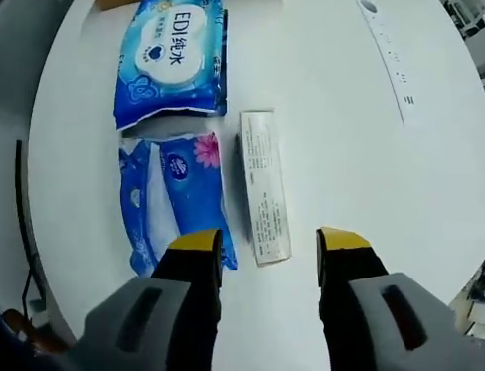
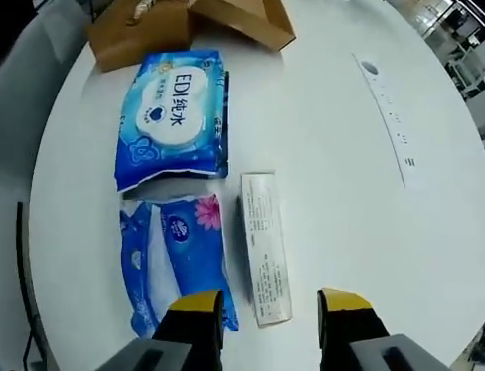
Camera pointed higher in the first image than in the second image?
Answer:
no
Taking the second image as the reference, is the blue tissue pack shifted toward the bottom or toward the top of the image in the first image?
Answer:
toward the top
